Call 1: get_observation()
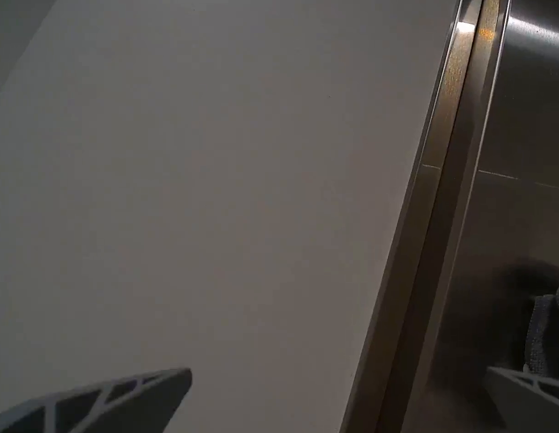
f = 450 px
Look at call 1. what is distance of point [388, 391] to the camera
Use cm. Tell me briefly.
In camera coordinates, point [388, 391] has a depth of 29.0 centimeters.
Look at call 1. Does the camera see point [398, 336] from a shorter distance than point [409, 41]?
Yes
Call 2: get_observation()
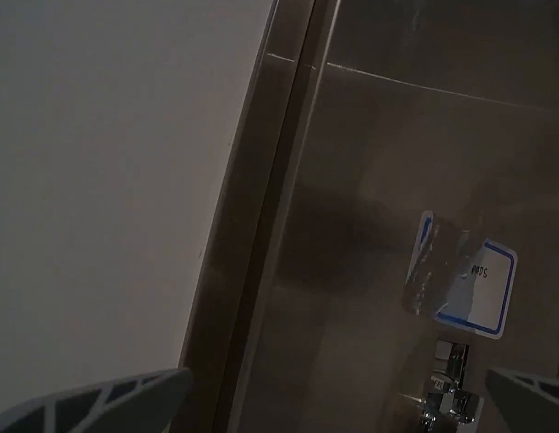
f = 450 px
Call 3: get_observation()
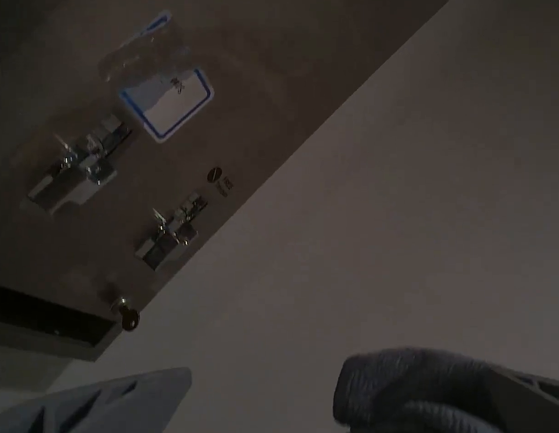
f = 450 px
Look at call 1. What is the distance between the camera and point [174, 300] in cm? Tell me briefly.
Point [174, 300] is at a depth of 27.8 centimeters.
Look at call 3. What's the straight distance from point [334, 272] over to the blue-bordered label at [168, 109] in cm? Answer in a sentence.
A string stretched from point [334, 272] to the blue-bordered label at [168, 109] would measure 43.1 centimeters.
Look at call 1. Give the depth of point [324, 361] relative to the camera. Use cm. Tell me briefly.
The camera is separated from point [324, 361] by 29.4 centimeters.
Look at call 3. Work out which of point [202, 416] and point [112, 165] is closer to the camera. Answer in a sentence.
From the camera's viewpoint, the closer of point [202, 416] and point [112, 165] is point [112, 165].
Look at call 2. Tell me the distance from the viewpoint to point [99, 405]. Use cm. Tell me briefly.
The camera is separated from point [99, 405] by 8.2 centimeters.
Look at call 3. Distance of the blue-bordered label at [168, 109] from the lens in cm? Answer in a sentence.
The blue-bordered label at [168, 109] is at a depth of 33.3 centimeters.
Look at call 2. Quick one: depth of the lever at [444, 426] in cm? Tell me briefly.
The depth at the lever at [444, 426] is 23.0 centimeters.
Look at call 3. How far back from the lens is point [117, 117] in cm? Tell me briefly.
The photo places point [117, 117] at a depth of 30.9 centimeters.
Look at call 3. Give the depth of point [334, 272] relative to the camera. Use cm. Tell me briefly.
The distance between the lens and point [334, 272] is 69.4 centimeters.
